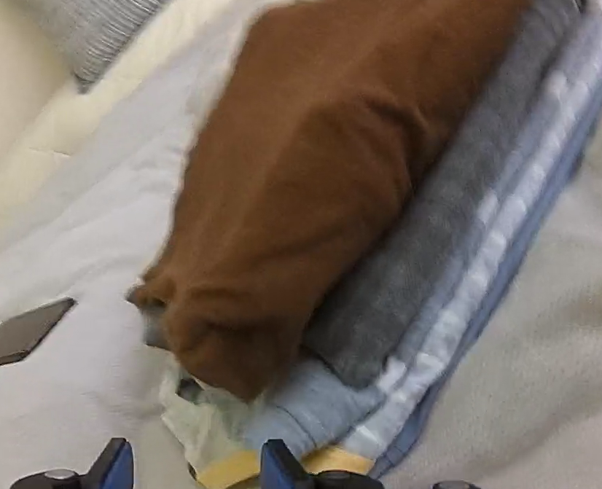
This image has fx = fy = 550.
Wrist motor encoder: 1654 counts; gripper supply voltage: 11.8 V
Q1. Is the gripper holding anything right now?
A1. No, nothing

Q2. Depth estimate for the spot near <33, 407>, please. In meters, please.
A2. 0.343

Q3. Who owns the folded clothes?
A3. I can't tell from the photo who owns them.

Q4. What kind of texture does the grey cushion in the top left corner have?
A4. Ribbed, with fine lines

Q5. How far is point <49, 345> located from point <445, 339> in meters?
A5. 0.340

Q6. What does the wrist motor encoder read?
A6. 1654 counts

